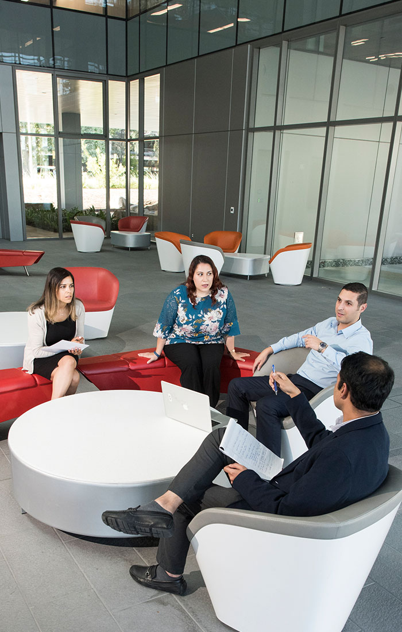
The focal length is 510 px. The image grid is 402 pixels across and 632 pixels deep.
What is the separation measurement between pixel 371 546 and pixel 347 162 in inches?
357

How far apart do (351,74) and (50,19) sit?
30.6 feet

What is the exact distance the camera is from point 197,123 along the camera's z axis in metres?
13.3

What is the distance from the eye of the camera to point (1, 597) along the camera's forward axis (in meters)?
2.26

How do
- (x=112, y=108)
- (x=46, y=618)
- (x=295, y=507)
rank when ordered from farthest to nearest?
(x=112, y=108)
(x=46, y=618)
(x=295, y=507)

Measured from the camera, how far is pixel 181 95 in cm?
1376

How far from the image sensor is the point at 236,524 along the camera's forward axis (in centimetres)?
185

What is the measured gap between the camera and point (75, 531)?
257cm

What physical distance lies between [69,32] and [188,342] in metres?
13.9

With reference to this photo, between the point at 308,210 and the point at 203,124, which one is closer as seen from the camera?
the point at 308,210

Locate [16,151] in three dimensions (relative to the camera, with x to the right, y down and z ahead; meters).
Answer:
(-5.26, -4.69, 14.41)

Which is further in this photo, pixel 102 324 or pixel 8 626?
pixel 102 324

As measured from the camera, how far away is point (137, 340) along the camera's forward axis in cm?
609

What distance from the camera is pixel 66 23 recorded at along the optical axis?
14.5 metres

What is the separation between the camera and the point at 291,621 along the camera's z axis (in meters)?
1.90

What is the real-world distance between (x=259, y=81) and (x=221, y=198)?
2815 millimetres

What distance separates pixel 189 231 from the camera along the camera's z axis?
14.1 m

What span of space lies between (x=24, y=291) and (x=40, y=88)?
8.61 m

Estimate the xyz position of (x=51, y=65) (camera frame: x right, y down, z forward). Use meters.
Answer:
(-4.29, -7.21, 14.57)

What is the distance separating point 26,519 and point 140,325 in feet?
13.4

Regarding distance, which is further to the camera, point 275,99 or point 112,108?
point 112,108

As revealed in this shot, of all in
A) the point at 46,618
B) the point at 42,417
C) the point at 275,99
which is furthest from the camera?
the point at 275,99

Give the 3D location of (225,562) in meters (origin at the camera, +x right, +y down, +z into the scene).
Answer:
(0.10, 0.96, 1.97)
